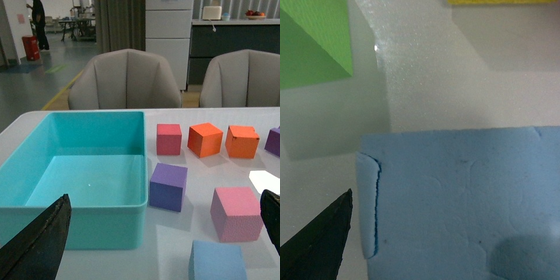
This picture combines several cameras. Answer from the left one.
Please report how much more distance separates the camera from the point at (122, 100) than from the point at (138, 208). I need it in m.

0.770

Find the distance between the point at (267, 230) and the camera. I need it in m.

0.095

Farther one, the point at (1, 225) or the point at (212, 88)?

point at (212, 88)

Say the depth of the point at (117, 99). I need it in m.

1.059

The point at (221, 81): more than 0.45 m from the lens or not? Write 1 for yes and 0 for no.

1

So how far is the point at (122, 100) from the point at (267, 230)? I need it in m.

1.001

